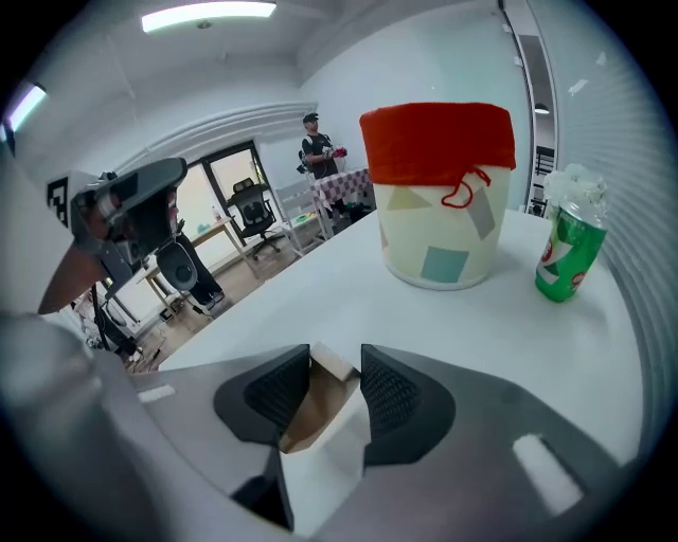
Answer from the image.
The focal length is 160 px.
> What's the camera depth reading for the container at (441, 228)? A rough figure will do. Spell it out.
Fourteen centimetres.
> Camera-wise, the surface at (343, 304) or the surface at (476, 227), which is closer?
The surface at (476, 227).
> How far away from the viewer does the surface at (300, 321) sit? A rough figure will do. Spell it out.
Twenty-two centimetres.
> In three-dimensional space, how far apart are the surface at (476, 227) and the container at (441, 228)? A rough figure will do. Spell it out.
Four centimetres.
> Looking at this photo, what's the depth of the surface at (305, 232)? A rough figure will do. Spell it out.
Two hundred sixty-eight centimetres.
